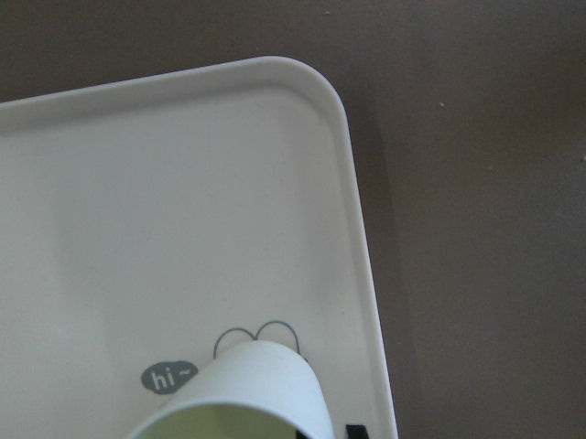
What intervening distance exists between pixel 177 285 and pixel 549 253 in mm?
180

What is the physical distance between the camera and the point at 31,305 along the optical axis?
0.208 m

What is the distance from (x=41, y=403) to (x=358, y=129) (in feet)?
0.678

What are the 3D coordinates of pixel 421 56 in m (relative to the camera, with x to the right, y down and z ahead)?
(0.061, -0.077, 0.201)

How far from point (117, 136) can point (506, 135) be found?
187mm

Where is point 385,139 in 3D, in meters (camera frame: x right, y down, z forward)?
(0.044, -0.038, 0.203)

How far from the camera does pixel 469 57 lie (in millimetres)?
201

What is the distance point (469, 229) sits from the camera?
0.203 m

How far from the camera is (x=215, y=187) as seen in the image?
0.670 ft

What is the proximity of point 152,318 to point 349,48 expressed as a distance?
162 millimetres

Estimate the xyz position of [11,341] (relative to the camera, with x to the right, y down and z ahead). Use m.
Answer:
(-0.140, 0.061, 0.209)

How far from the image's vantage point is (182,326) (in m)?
0.207

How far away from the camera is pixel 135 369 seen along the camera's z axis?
208mm

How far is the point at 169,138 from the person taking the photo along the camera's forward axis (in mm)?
204

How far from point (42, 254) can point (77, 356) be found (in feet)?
0.173

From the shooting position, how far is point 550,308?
0.203m

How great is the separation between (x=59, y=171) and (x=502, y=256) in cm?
21.8

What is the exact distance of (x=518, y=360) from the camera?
0.671 ft
